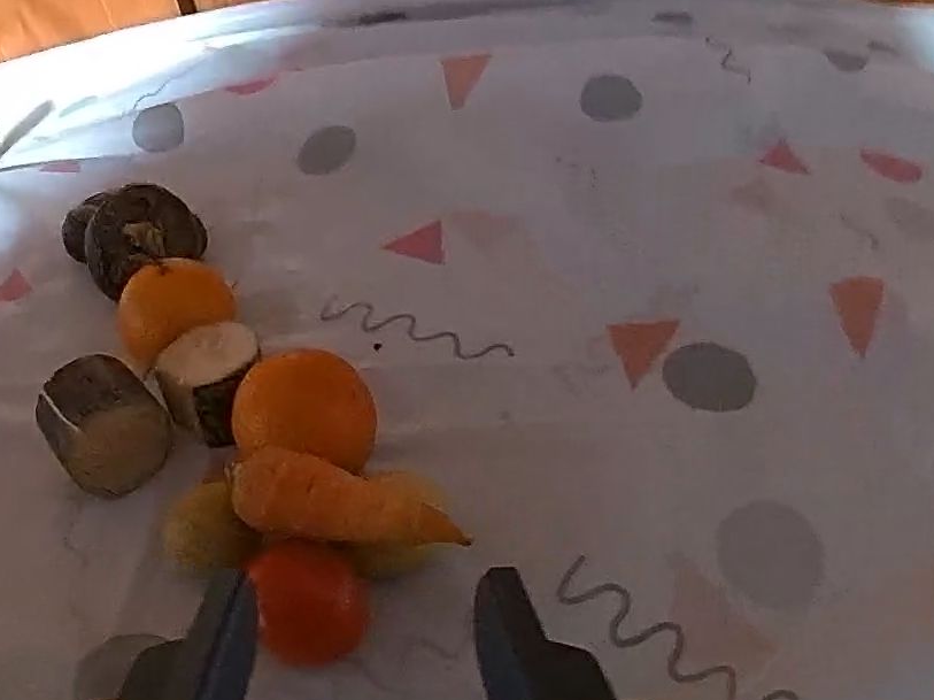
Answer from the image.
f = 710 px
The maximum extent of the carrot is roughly 5.3 cm.
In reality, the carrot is 1.6 cm wide.
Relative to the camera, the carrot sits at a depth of 15.4 cm.
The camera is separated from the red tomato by 15.2 cm.
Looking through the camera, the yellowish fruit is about 17.0 cm away.
